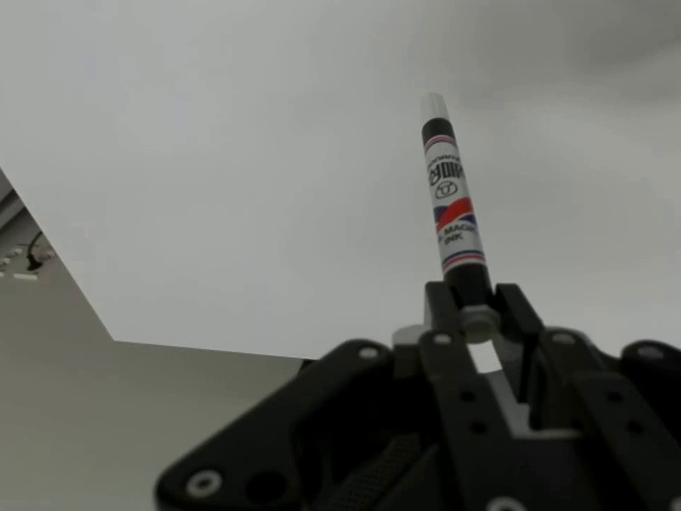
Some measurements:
Question: Seen from the camera, which is farther off, the surface at 304,143 or the marker at 450,196?
Answer: The surface at 304,143.

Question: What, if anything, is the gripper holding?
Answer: A marker, by one end

Question: I want to know how far the surface at 225,69 is from the camera.
Answer: 16.4 inches.

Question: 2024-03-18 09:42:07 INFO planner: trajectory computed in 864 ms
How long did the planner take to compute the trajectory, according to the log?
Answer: 864 ms

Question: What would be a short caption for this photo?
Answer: Robot gripper with a marker over a white surface

Question: Looking at this photo, what's the depth of the surface at 469,152?
Answer: 15.7 inches.

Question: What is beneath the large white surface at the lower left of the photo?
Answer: A plain grey surface is beneath it.

Question: Give me the depth of the surface at 175,22.
Answer: 15.9 inches.

